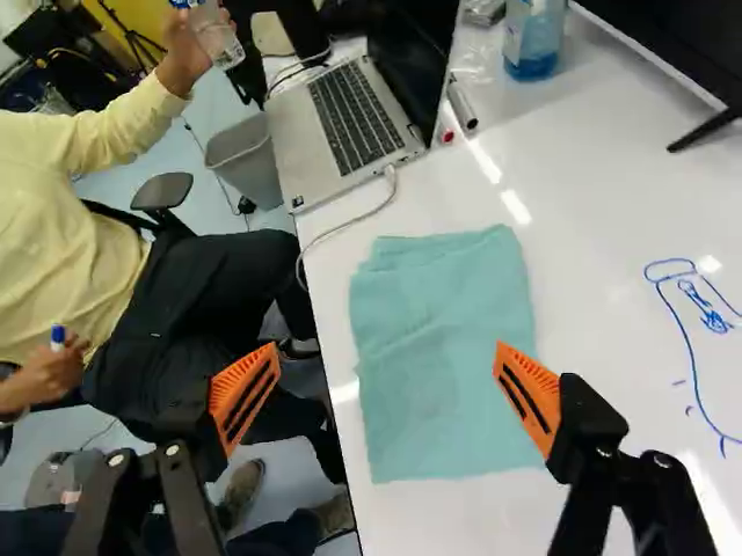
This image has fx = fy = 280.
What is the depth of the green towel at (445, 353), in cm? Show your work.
True span: about 23.9 cm
Opposite edges: (433, 235), (458, 478)
Apparent span = sqrt((458 - 433)^2 + (478 - 235)^2) = 244 px
Depth = focal length * true span / apparent span = 280 * 23.9 / 244 = 27.4 cm
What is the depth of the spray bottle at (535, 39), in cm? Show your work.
True span: about 7.4 cm
Opposite edges: (503, 37), (561, 42)
Apparent span = sqrt((561 - 503)^2 + (42 - 37)^2) = 58 px
Depth = focal length * true span / apparent span = 280 * 7.4 / 58 = 35.7 cm
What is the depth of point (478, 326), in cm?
25.7
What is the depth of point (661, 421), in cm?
21.4
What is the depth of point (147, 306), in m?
0.630
